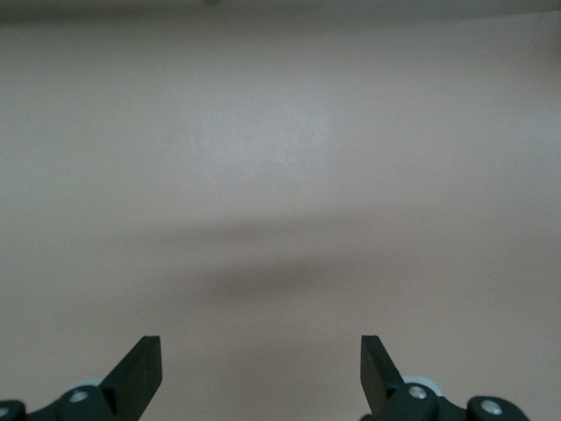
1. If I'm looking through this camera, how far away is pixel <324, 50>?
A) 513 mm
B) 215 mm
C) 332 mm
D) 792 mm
A)
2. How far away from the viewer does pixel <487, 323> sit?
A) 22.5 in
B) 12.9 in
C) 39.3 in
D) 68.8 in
A)
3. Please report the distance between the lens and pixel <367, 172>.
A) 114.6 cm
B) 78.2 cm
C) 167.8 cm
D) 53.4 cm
D)
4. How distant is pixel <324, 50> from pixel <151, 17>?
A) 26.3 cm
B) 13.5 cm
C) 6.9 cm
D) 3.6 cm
A)
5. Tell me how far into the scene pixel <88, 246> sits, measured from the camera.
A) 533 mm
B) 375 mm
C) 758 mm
A)
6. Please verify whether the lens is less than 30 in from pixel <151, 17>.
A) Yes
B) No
A)
